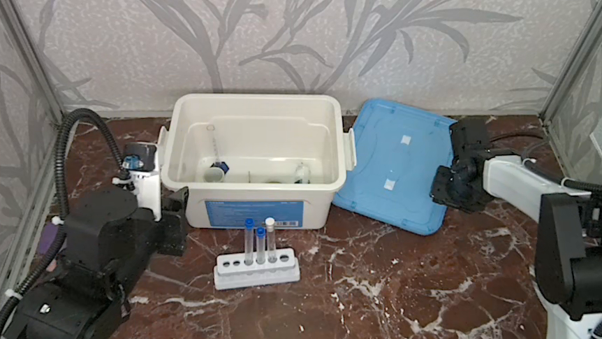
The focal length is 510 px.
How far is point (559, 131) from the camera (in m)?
1.266
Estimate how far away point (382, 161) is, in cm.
115.5
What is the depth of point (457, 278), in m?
0.978
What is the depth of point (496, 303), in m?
0.945
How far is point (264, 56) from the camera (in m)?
1.170
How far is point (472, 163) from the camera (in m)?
0.811
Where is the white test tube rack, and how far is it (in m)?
(232, 272), 0.943 m
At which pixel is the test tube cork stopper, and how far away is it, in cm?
(269, 221), 86.3 cm
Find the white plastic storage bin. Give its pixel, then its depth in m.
(233, 156), 1.148 m
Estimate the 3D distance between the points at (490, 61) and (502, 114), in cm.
15.4
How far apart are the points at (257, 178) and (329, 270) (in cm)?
25.5
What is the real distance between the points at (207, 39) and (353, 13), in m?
0.322
